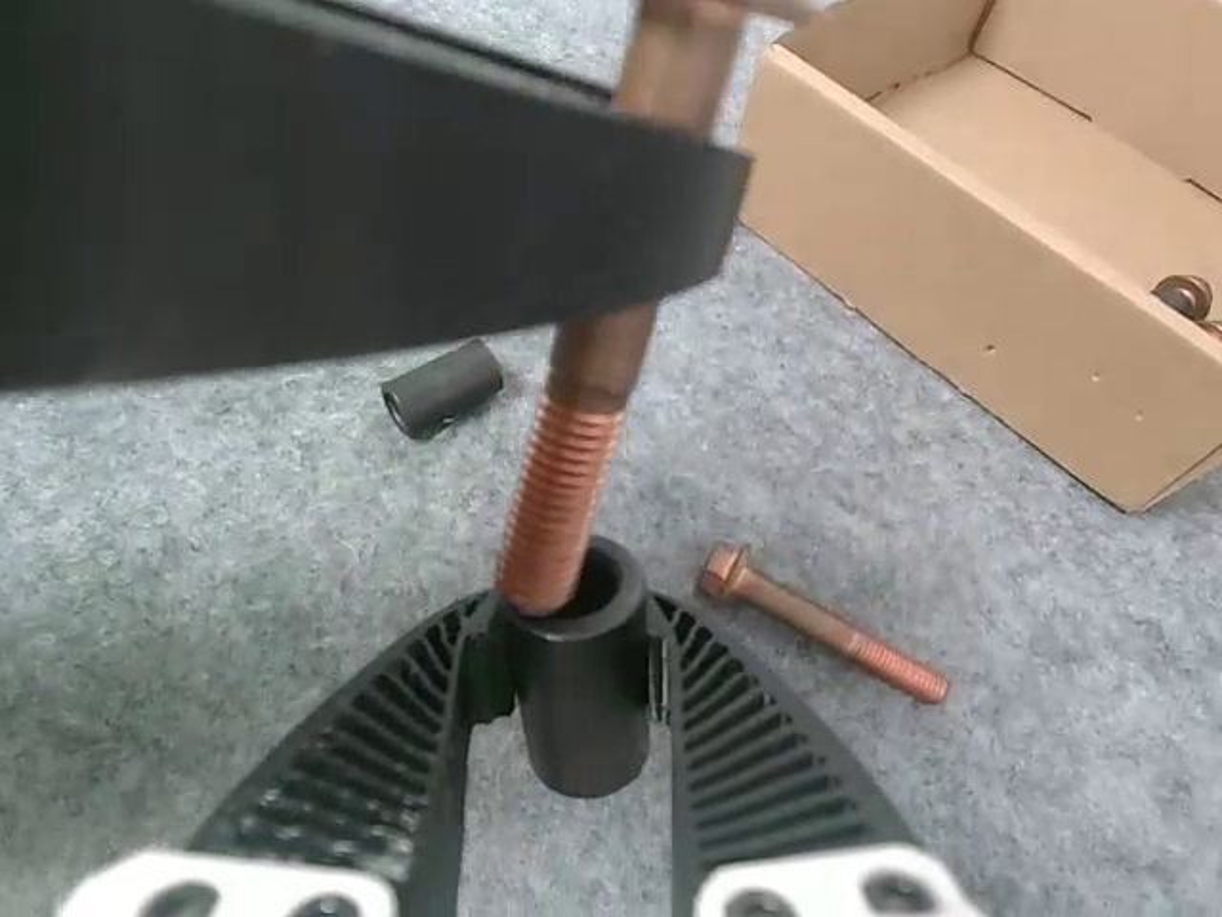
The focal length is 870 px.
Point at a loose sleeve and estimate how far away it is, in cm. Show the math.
Location: (440, 390)
Edge pixels: (391, 418), (499, 364)
Apparent size = sqrt((499 - 391)^2 + (418 - 364)^2) = 121 px
Real size: about 3.8 cm
Depth = focal length * real size / apparent size = 870 * 3.8 / 121 = 27.3 cm
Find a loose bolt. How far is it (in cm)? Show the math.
Location: (820, 621)
Edge pixels: (707, 563), (950, 683)
Apparent size = sqrt((950 - 707)^2 + (683 - 563)^2) = 271 px
Real size: about 7.4 cm
Depth = focal length * real size / apparent size = 870 * 7.4 / 271 = 23.8 cm
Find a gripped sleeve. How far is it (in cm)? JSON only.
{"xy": [573, 688], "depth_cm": 11.9}
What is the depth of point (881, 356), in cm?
31.0
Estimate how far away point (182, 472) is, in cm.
25.5
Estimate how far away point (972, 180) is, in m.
0.263
